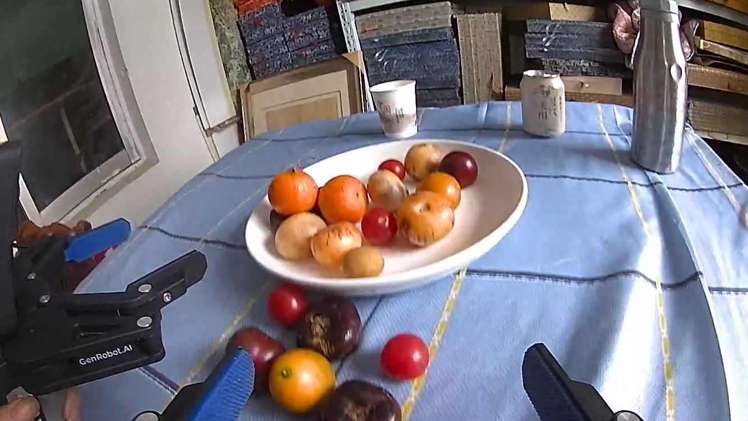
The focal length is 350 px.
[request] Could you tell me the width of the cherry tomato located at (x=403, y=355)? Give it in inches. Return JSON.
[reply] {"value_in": 1.1}
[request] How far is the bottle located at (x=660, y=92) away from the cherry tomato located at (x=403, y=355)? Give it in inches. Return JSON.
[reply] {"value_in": 15.4}
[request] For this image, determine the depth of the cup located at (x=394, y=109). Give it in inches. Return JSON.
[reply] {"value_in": 19.7}
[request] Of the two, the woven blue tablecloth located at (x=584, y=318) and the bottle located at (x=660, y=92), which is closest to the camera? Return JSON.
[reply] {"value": "woven blue tablecloth"}
